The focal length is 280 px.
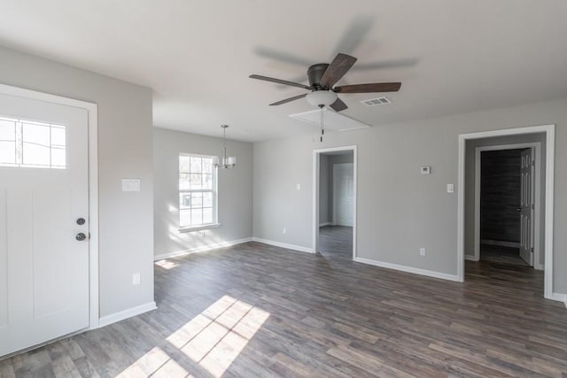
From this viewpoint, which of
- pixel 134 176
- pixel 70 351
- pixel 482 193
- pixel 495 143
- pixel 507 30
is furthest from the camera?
pixel 482 193

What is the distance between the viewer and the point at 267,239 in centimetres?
656

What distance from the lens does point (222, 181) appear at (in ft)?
20.4

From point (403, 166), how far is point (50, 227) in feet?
15.2

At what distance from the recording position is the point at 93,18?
1808 millimetres

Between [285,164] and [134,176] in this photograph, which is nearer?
[134,176]

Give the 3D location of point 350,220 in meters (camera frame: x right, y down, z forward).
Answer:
(2.26, 1.08, 9.31)

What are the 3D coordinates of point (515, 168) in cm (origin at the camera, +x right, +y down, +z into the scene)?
(536, -47, 636)

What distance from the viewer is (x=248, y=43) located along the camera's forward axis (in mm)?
2115

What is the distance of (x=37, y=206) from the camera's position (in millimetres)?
2352

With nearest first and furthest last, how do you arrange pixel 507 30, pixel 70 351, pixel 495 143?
1. pixel 507 30
2. pixel 70 351
3. pixel 495 143

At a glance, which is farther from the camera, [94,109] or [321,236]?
[321,236]

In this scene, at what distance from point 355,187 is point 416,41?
3226 mm

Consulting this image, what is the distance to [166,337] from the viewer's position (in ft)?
8.27

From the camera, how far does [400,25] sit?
1.85 m

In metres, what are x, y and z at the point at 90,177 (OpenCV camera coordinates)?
(-1.84, -0.11, 2.62)

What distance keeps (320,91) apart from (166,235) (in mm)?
4212

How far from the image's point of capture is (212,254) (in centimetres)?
548

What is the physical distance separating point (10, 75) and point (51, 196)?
1.02 metres

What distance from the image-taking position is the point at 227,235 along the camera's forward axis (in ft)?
20.8

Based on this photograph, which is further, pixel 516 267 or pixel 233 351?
pixel 516 267

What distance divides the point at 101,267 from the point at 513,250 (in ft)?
25.0

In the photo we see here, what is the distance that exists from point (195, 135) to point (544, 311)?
5933mm
